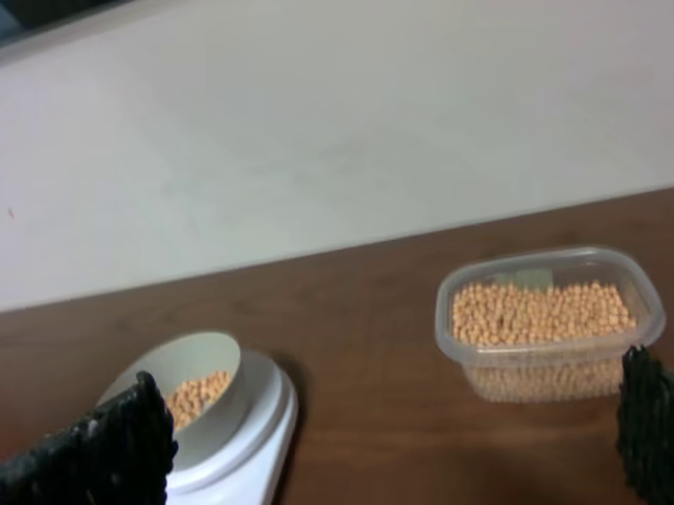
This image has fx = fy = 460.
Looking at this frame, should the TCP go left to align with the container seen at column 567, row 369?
No.
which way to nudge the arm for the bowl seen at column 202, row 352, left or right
Left.
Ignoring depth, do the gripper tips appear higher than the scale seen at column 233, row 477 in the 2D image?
Yes.
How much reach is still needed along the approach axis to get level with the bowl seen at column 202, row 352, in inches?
10.5 in.
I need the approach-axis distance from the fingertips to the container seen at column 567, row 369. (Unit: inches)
7.4 in.
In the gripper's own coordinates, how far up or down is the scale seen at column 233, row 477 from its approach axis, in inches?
9.0 in down.
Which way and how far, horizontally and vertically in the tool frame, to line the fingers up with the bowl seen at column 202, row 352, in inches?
6.5 in to the left, then 7.3 in down.
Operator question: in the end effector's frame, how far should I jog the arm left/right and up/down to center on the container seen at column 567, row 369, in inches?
5.2 in to the right, then 5.6 in down.
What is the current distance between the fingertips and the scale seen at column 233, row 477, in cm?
30.4 cm.
